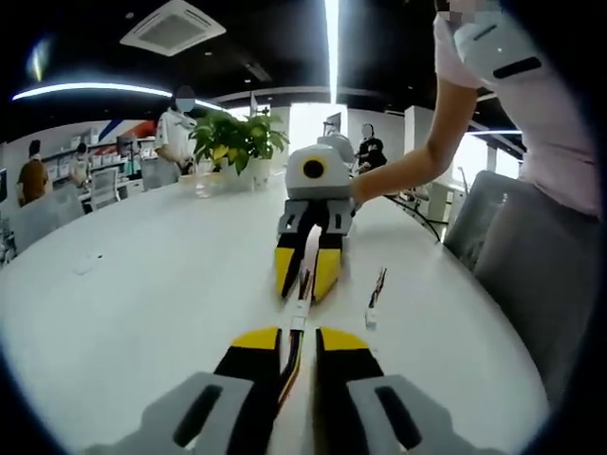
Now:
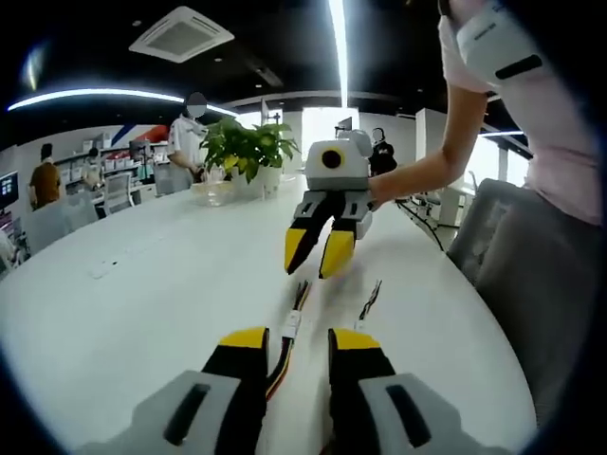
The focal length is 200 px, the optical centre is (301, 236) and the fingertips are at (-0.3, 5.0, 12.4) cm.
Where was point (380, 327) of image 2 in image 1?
[388, 317]
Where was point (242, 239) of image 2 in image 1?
[233, 230]
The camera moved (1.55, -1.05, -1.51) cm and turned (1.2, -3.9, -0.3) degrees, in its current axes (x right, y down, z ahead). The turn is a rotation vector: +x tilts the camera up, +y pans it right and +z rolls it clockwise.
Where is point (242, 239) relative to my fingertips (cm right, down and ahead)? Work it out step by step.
In image 1: (233, 230)
Lens distortion: small
Without the rotation = (233, 230) rotated by (-1.2, 3.9, 0.3) degrees = (248, 234)
Shift in x = 248 - 242 = 6 px, too small to triangulate
Estimated depth ≈ 36.3 cm
Right of the camera ≈ -11.1 cm
Down from the camera ≈ 0.6 cm
From the fingertips = (right, down, depth) - fingertips = (-11.1, 0.6, 36.3) - (-0.3, 5.0, 12.4) = (-10.8, -4.4, 23.9) cm
Would the fingertips close on that exact spot? no
